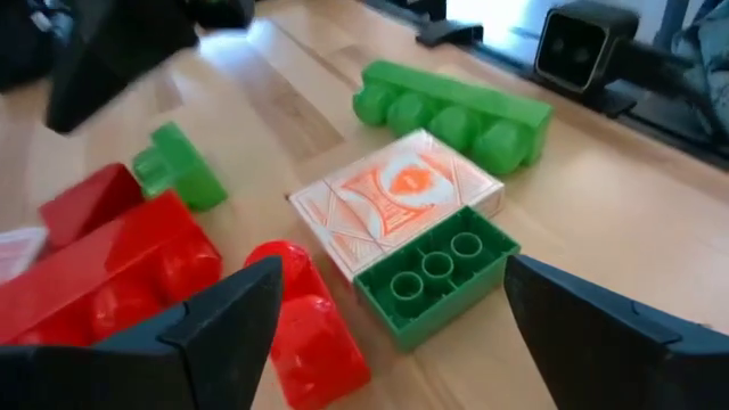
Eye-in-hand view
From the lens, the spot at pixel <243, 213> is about 224 mm away.
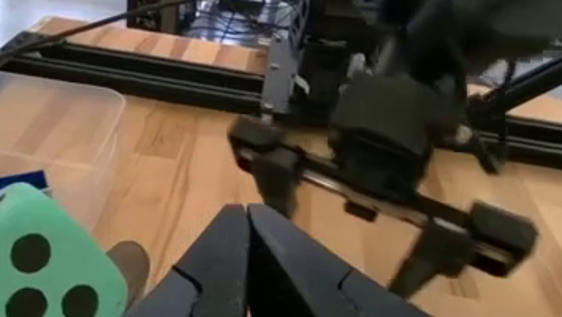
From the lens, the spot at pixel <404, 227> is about 475 mm away.
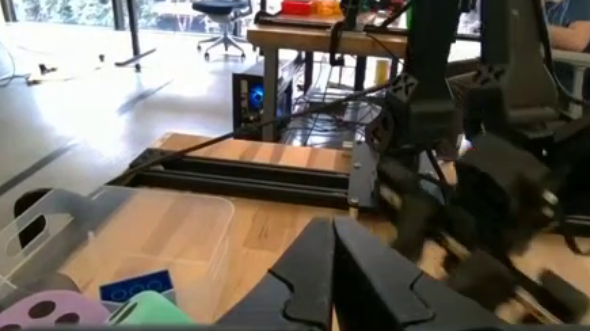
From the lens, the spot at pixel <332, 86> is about 3096 mm away.
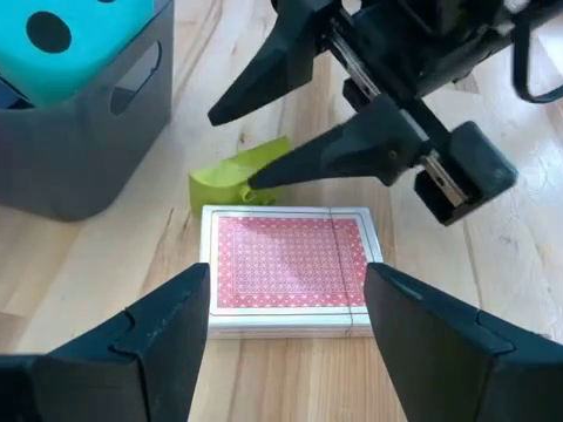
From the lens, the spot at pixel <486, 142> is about 161 mm away.
